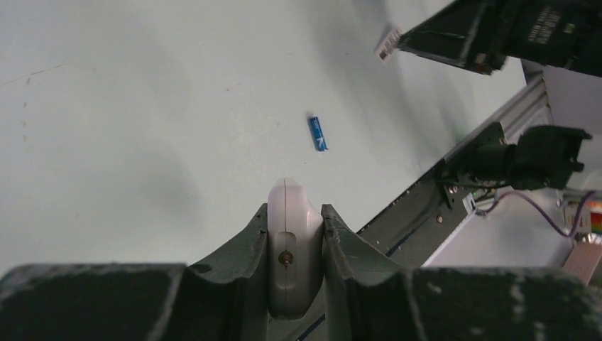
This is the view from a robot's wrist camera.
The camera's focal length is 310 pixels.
### Is the point at <52, 74> nearer to the camera than the blue battery at <316, 132>, or the other way round? Reply in plain English.
Of the blue battery at <316, 132> and the point at <52, 74>, the one in front from the camera's view is the point at <52, 74>.

### Which sits in front relative to the camera, the white remote control at <287, 256> or the point at <74, 187>? Reply in plain English.
In the comparison between the white remote control at <287, 256> and the point at <74, 187>, the closer to the camera is the white remote control at <287, 256>.

### Which of the point at <486, 15> and the point at <382, 169> is at the greater distance from the camera? Reply in plain English.
Comparing the point at <382, 169> and the point at <486, 15>, the more distant object is the point at <382, 169>.

### In this picture, how far from the camera is the point at <251, 75>? Reply in plain English.
The estimated depth of the point at <251, 75> from the camera is 0.335 m.

